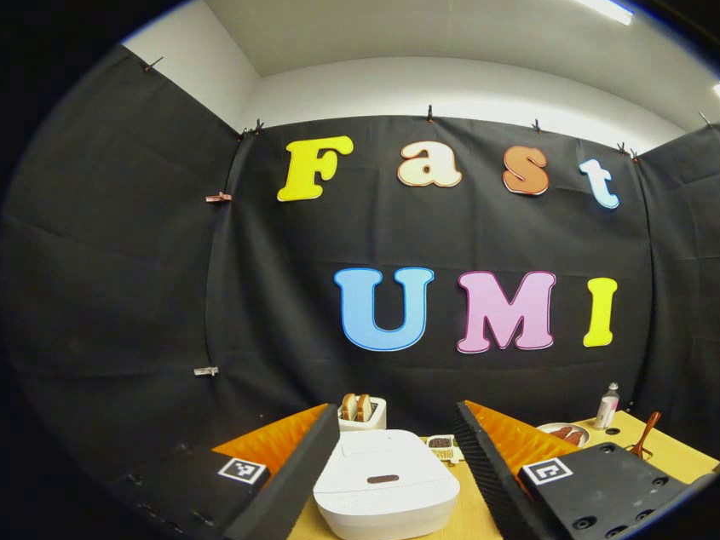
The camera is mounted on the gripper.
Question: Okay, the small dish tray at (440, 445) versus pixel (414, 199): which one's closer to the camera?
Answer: the small dish tray at (440, 445)

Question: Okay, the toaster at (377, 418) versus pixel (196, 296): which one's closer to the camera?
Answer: the toaster at (377, 418)

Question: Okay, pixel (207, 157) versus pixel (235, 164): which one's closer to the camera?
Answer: pixel (207, 157)

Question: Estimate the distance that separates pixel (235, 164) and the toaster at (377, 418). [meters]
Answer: about 1.202 m

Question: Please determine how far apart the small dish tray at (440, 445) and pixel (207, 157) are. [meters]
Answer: about 1.452 m

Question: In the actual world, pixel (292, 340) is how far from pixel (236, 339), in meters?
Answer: about 0.233 m

